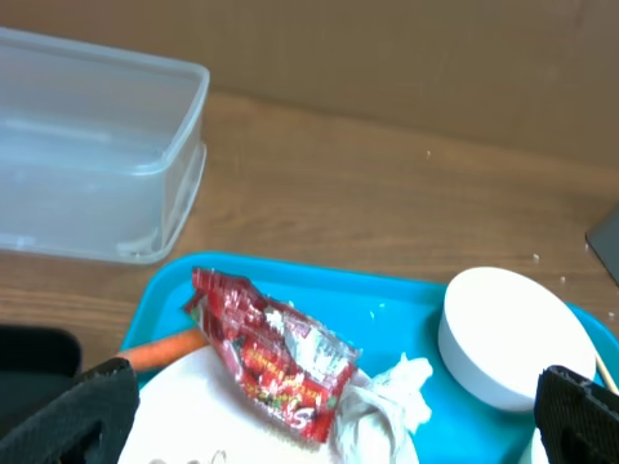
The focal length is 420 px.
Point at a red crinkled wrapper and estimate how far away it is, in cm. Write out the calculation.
Pixel: (289, 361)
Edges: (192, 297), (337, 399)
Apparent span = sqrt((337 - 192)^2 + (399 - 297)^2) = 177 px
Physical span ≈ 11.3 cm
Depth = focal length * physical span / apparent span = 420 * 11.3 / 177 = 26.8 cm
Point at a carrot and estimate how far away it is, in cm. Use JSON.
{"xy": [157, 353], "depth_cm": 26.7}
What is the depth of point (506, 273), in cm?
36.2
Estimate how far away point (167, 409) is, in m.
0.258
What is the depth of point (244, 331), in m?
0.270
